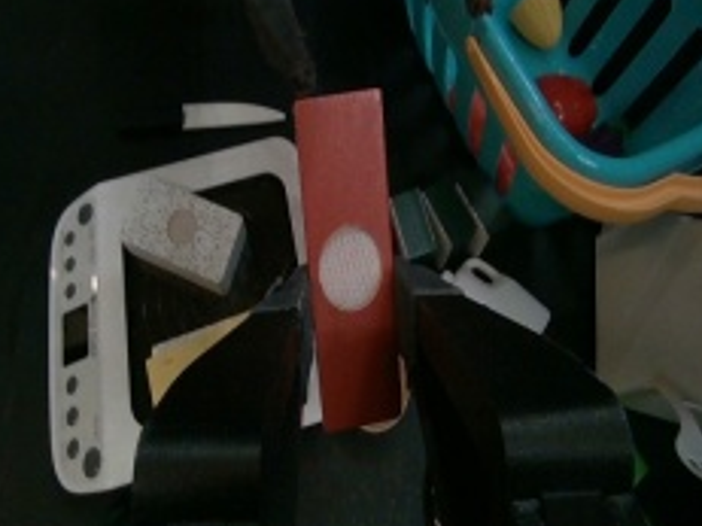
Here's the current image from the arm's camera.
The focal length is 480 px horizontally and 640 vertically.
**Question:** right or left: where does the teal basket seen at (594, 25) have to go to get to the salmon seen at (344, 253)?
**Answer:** Left.

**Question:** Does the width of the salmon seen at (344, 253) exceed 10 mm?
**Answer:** Yes.

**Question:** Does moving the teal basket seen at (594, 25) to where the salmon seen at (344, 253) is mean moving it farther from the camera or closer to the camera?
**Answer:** Closer.

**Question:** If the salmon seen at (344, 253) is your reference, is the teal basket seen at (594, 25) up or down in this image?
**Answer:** Up.

